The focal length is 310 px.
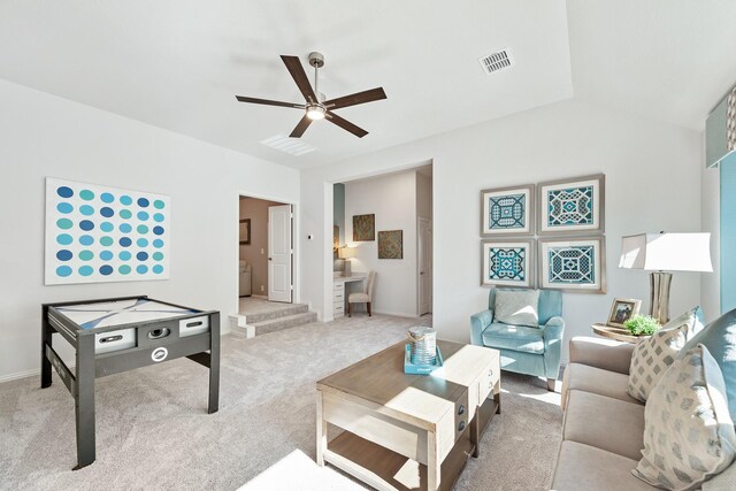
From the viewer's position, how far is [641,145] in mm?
2992

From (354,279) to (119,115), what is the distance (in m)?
4.39

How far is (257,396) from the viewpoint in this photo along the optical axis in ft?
8.77

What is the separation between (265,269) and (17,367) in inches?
175

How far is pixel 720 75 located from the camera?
6.77 feet

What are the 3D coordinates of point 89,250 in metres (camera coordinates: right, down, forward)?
(-3.09, 0.05, 3.45)

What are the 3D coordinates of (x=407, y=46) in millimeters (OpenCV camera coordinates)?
(320, -1603, 2504)

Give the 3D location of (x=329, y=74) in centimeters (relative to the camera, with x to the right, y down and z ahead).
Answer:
(-35, -155, 282)

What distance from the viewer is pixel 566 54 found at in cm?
260

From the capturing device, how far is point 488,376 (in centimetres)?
203

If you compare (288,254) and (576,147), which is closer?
(576,147)

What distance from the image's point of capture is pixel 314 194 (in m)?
5.80

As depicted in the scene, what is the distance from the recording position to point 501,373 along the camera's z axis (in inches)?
125

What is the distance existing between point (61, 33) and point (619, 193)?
16.4 ft

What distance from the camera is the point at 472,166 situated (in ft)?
13.1

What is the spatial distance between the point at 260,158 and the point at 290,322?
281 centimetres

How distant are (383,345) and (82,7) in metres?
4.16

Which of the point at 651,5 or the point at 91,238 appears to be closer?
the point at 651,5

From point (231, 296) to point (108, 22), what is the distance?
3.56 meters

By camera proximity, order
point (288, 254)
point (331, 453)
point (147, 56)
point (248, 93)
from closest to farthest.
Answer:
point (331, 453) → point (147, 56) → point (248, 93) → point (288, 254)

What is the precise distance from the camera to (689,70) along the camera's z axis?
7.09ft

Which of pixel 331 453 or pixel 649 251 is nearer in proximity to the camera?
pixel 331 453

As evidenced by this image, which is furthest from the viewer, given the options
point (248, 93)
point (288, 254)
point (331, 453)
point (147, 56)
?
point (288, 254)
